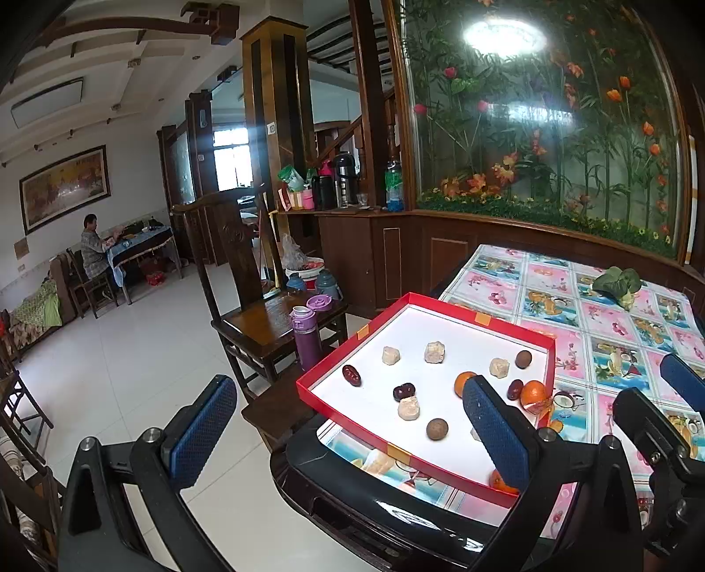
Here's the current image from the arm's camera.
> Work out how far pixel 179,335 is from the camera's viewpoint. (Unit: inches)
74.3 in
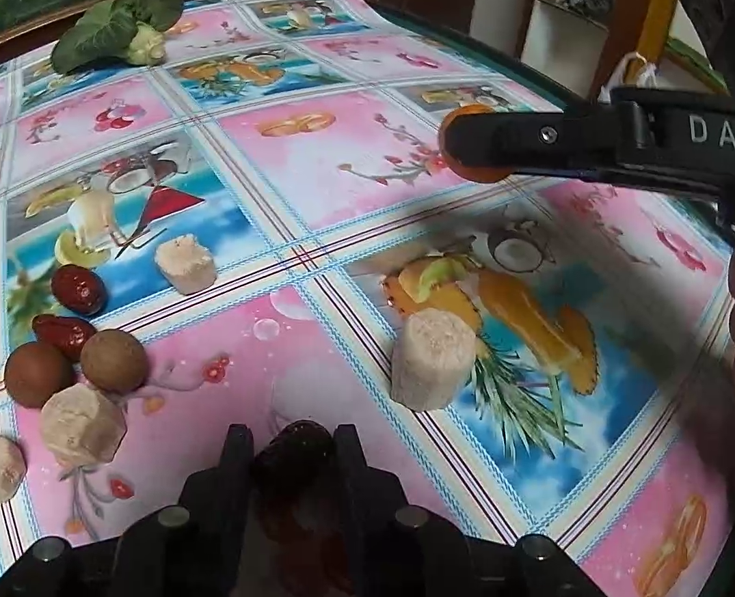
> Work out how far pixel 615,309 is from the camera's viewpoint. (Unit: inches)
7.4 in
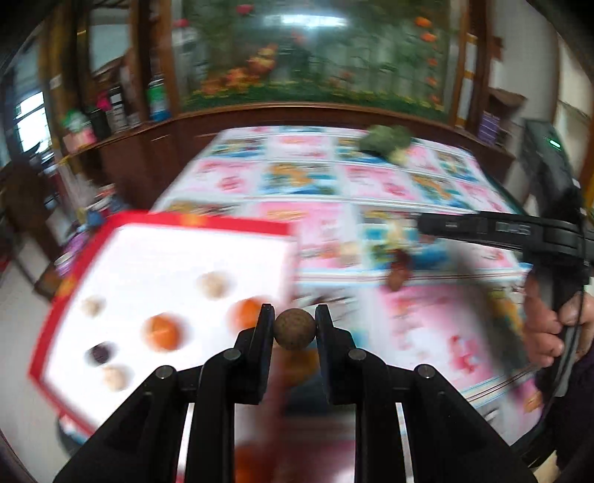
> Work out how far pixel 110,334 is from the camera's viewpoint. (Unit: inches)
6.4 in
